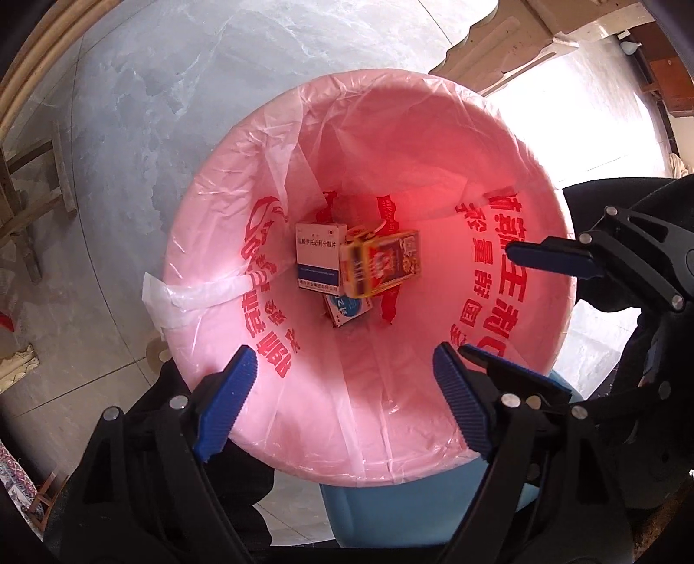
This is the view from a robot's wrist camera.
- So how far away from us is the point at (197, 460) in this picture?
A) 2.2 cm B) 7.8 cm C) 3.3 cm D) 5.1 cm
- D
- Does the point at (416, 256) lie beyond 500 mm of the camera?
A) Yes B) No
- B
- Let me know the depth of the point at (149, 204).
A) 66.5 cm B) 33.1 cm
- B
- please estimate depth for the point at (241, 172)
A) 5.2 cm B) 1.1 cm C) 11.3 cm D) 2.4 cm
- C
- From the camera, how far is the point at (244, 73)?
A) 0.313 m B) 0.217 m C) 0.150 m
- A
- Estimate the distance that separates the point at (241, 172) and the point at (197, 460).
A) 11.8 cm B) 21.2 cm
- A
